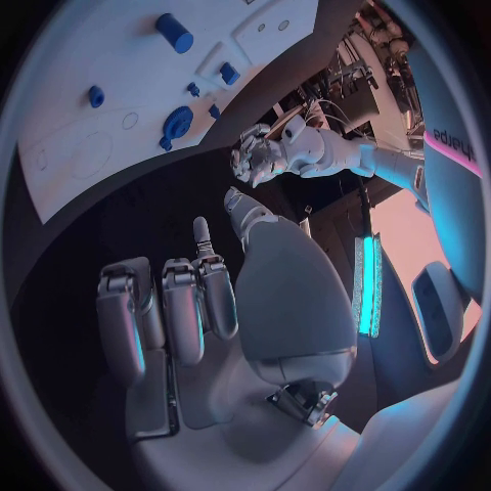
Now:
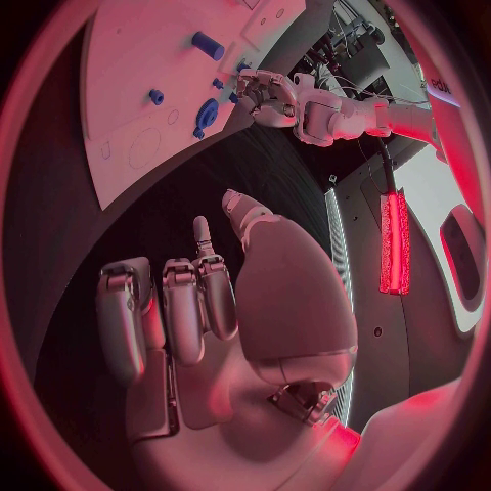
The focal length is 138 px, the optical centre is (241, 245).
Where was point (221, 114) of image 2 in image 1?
[196, 126]
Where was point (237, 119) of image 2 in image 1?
[216, 135]
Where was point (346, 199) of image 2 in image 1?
[318, 231]
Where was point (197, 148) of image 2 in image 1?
[163, 161]
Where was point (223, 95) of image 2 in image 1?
[200, 105]
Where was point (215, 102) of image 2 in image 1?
[188, 111]
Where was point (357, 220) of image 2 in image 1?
[328, 252]
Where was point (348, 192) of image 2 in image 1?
[321, 224]
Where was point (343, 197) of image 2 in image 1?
[316, 228]
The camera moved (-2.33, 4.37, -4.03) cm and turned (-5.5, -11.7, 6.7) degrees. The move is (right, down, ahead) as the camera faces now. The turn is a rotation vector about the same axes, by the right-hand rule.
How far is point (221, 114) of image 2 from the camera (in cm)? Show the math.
Match in image 1: (196, 126)
Lens distortion: too large to triangulate
Depth ≈ 31.1 cm
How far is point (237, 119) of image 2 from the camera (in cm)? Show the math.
Match in image 1: (216, 135)
Lens distortion: too large to triangulate
Depth ≈ 46.5 cm
